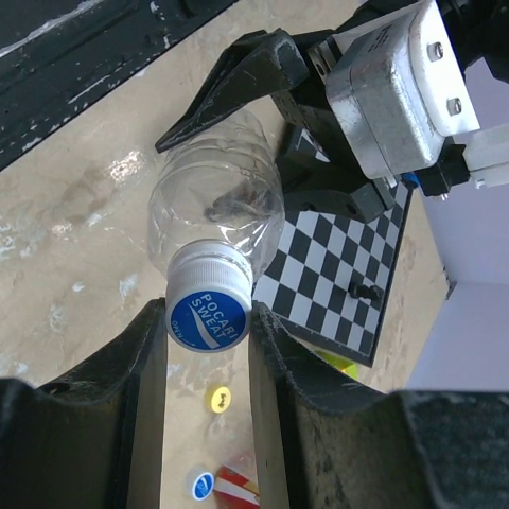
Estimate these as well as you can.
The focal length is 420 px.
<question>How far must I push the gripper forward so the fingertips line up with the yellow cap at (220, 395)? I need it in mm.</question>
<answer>Roughly 96 mm.</answer>
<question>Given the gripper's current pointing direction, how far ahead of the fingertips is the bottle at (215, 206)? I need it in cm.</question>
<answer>4.5 cm.</answer>
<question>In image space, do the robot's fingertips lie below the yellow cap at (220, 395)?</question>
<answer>No.</answer>
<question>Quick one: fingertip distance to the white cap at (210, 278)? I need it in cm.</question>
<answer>The white cap at (210, 278) is 2.0 cm away.</answer>
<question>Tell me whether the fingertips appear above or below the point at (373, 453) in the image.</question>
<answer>The fingertips appear above the point at (373, 453) in the image.</answer>
